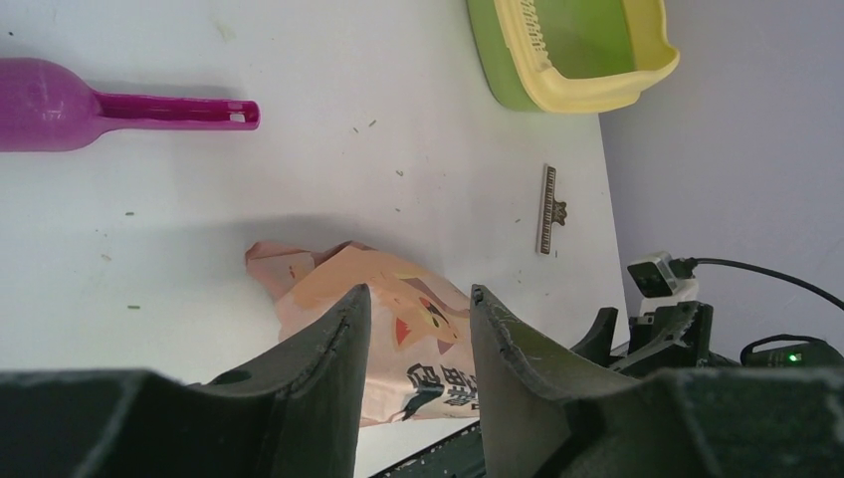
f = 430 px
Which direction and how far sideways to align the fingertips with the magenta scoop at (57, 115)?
23.9 cm to the left, more or less.
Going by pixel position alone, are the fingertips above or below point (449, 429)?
The fingertips appear above point (449, 429) in the image.
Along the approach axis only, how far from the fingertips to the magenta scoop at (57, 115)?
16.0 cm in the pointing direction.
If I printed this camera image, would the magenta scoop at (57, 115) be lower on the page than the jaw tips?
No.
